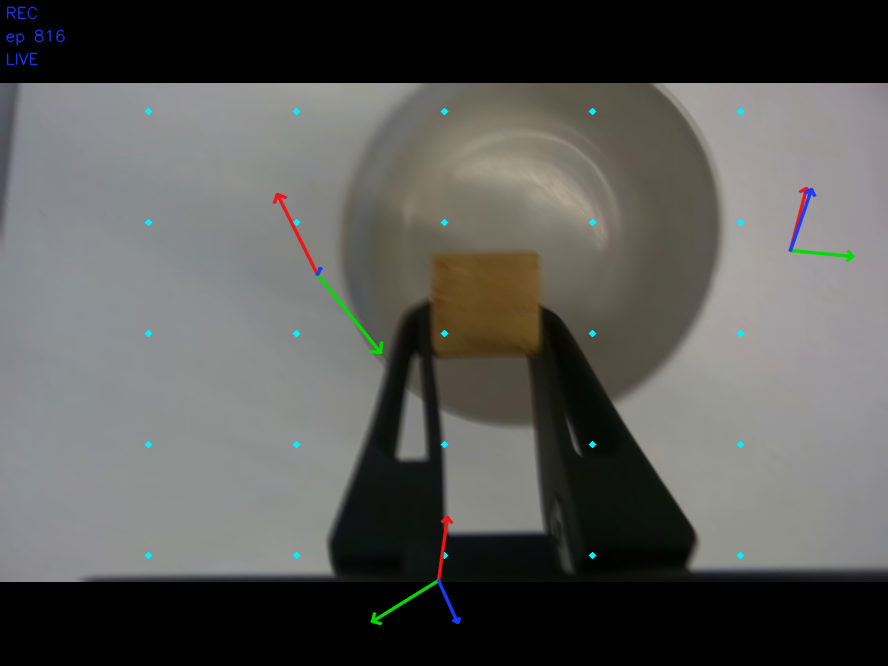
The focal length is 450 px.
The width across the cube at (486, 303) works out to 2.7 cm.
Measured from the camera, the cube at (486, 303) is 11.0 cm away.
